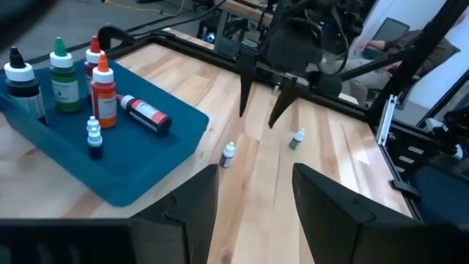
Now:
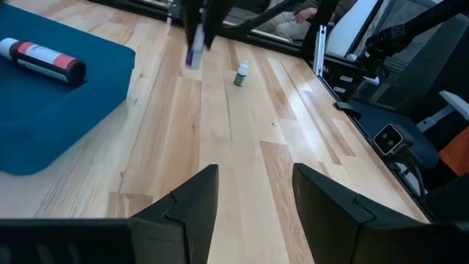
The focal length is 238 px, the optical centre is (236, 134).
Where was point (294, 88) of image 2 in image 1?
[349, 157]
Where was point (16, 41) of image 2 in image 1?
[132, 98]
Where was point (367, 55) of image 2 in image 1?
[445, 129]
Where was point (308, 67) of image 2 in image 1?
[371, 133]
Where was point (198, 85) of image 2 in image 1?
[256, 144]
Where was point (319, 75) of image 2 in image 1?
[382, 145]
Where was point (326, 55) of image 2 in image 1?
[394, 122]
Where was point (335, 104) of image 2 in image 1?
[391, 182]
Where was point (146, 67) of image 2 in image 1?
[216, 121]
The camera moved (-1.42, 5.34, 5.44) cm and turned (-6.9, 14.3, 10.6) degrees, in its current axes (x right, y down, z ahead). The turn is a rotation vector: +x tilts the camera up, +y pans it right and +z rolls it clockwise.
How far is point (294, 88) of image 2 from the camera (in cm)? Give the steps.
In image 1: (349, 157)
Lens distortion: small
With the camera's turn undone = (349, 157) rotated by (6.9, -14.3, -10.6) degrees = (282, 113)
Parallax in y = 113 − 88 = 25 px
Pixels from centre = 113 − 134 = -21 px
Depth = (focal length × move down − pixels from centre × move ahead) ÷ parallax = (238 × 5.34 − (-21) × 5.44) ÷ 25 = (1270.92 − (-114.24)) ÷ 25 = 1385.16 ÷ 25 = 55.4 cm
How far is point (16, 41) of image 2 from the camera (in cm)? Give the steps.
In image 1: (132, 98)
Lens distortion: small
With the camera's turn undone = (132, 98) rotated by (6.9, -14.3, -10.6) degrees = (38, 89)
Parallax in y = 89 − 41 = 48 px
Pixels from centre = 89 − 134 = -45 px
Depth = (focal length × move down − pixels from centre × move ahead) ÷ parallax = (238 × 5.34 − (-45) × 5.44) ÷ 48 = (1270.92 − (-244.8)) ÷ 48 = 1515.72 ÷ 48 = 31.6 cm
